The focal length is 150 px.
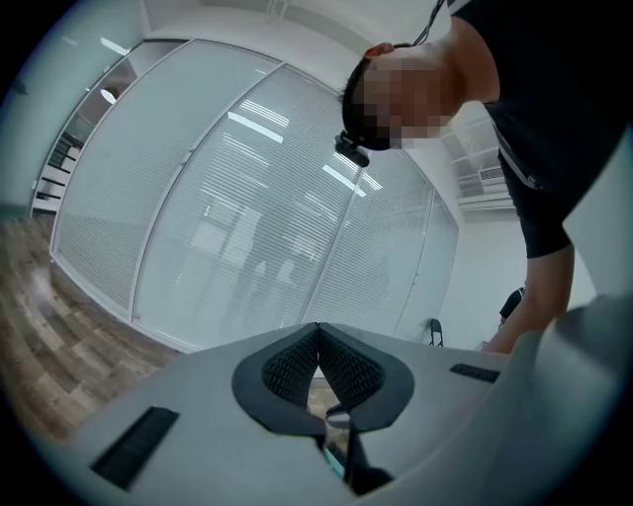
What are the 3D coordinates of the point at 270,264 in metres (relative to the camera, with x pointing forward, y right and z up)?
(0.859, -0.265, -0.075)

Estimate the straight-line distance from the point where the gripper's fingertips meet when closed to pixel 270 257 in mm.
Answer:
794

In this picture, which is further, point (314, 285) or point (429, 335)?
point (429, 335)

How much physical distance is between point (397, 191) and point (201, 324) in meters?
1.806

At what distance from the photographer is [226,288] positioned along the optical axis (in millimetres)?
769

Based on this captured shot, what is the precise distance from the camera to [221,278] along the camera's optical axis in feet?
2.475

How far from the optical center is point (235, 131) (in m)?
0.693

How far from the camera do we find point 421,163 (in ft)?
4.470

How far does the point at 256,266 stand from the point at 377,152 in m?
1.328

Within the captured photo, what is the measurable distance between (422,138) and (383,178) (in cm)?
116.4

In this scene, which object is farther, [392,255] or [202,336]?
[392,255]

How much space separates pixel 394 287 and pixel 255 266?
116.0cm

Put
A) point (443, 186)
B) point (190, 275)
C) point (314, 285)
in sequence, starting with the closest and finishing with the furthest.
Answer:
point (190, 275) → point (314, 285) → point (443, 186)

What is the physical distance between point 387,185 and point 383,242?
50.8 centimetres

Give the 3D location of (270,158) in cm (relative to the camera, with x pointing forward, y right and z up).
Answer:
(79.9, -27.2, 56.4)

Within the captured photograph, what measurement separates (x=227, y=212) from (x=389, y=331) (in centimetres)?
164.3

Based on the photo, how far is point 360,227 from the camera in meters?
1.074

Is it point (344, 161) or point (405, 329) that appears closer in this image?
point (344, 161)

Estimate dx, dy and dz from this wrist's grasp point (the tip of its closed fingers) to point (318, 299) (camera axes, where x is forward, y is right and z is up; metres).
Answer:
(0.868, 0.015, -0.273)

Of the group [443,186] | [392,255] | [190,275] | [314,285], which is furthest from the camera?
[443,186]

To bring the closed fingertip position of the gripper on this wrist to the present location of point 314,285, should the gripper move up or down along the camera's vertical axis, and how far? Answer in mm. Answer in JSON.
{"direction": "down", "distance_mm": 167}

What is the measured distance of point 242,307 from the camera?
80.8 centimetres

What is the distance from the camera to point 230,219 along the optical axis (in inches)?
29.59

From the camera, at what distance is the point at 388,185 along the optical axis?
1170 millimetres

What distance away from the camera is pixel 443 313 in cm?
166.6

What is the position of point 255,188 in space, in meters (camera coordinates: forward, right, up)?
(0.785, -0.342, 0.364)

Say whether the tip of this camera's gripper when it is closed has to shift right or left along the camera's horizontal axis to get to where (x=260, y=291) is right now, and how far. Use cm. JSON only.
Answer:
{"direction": "left", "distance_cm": 33.5}
